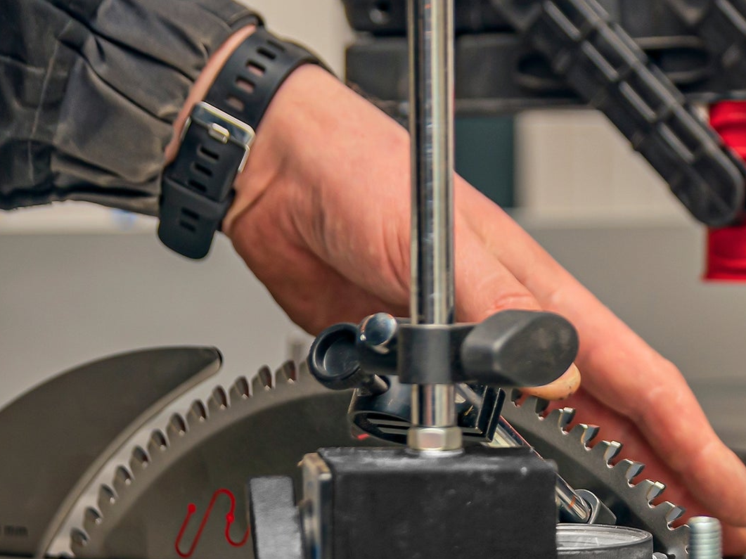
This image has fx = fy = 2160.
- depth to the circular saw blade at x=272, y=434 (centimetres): 61.0
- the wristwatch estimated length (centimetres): 7.6
